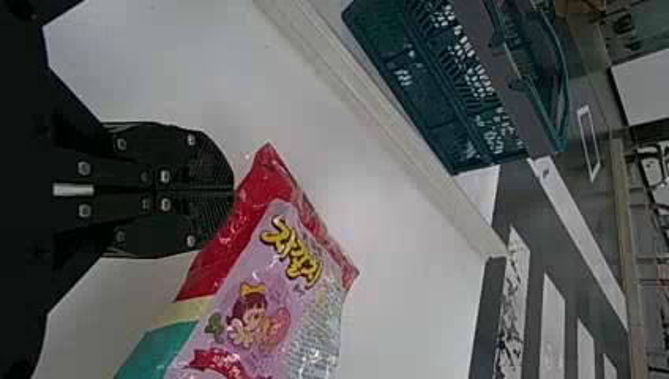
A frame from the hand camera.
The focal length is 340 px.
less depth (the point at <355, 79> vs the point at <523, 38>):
the point at <355, 79>
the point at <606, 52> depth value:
7.308 meters
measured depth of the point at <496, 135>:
0.465 meters
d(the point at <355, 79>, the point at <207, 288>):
0.275 meters
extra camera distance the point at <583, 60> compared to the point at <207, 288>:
5.778 meters
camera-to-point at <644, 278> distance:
5.455 meters
